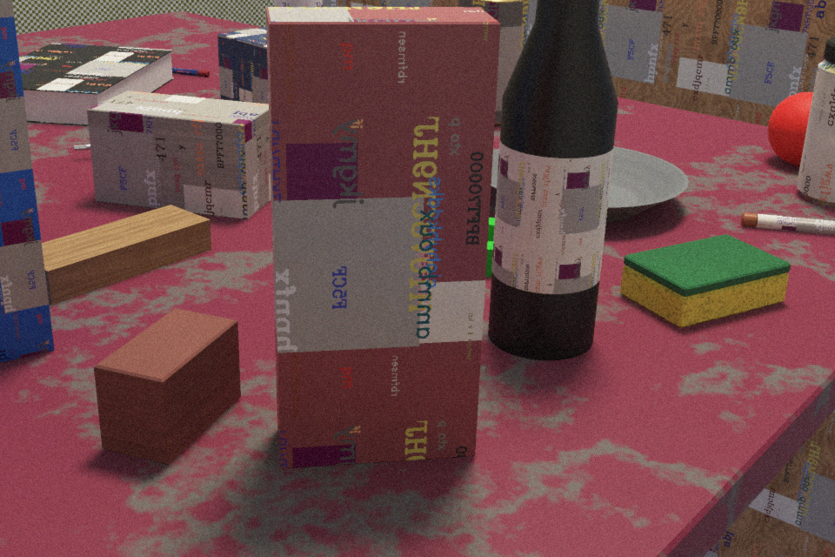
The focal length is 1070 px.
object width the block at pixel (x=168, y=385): 5 cm
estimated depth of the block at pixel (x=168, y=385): 47 cm
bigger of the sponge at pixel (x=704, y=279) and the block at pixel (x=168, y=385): The sponge
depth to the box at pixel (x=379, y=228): 44 cm
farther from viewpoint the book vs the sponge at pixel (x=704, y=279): The book
